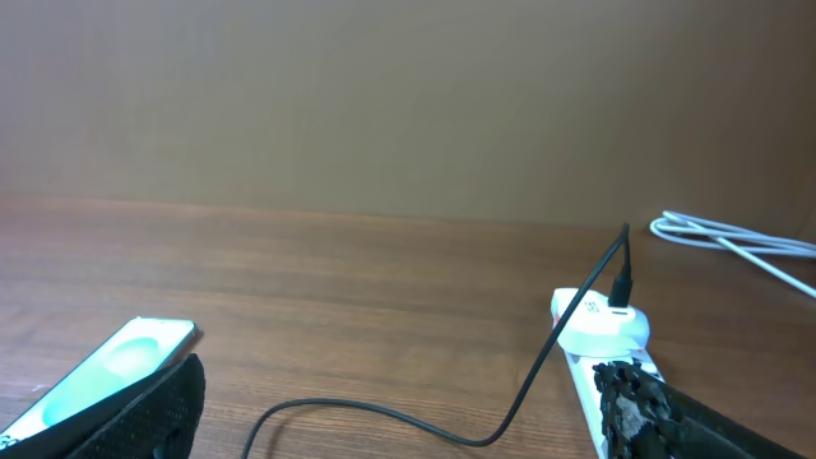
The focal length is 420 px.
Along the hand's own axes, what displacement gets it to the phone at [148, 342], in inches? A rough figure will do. Left by 9 in, down by 7 in, forward by 8 in.
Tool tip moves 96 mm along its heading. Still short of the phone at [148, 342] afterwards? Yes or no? Yes.
